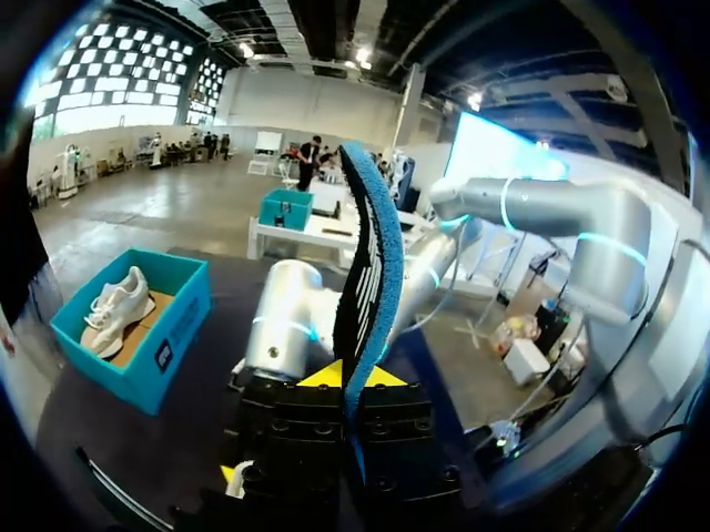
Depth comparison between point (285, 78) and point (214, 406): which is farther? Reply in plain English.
Ranking point (285, 78) and point (214, 406) by depth, the farther comes out as point (285, 78).

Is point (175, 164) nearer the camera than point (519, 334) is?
No.

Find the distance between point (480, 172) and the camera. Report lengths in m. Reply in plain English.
The camera is separated from point (480, 172) by 1.47 m.

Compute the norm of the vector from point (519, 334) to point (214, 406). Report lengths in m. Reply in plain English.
As the crow flies, point (519, 334) to point (214, 406) is 2.41 m.

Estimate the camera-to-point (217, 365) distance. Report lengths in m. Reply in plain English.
The distance between the lens and point (217, 365) is 0.42 m.

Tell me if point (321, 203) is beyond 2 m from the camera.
Yes.

